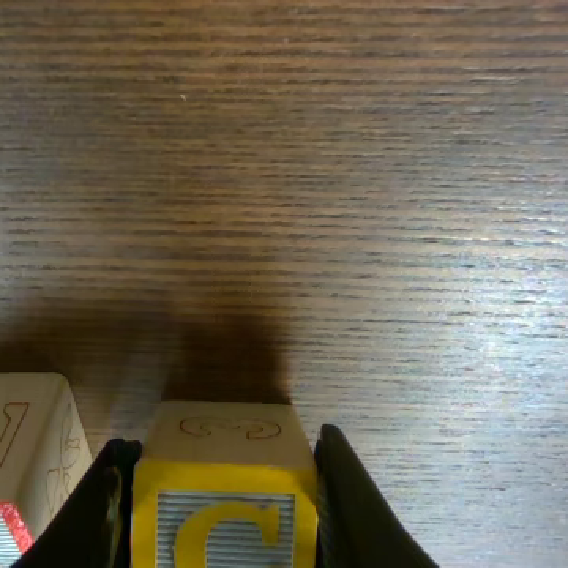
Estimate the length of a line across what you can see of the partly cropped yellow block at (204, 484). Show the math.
True size ≈ 2.9 cm
Edge pixels: (134, 484), (316, 484)
Size in pixels = 316 - 134 = 182 px
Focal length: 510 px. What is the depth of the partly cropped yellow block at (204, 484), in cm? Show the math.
Depth = focal length × true size / size in pixels = 510 × 2.9 / 182 = 8.1 cm
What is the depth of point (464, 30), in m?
0.069
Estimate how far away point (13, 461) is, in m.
0.090
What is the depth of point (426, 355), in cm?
10.1
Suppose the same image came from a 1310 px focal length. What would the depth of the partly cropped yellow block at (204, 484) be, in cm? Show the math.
Depth = focal length × true size / size in pixels = 1310 × 2.9 / 182 = 20.9 cm
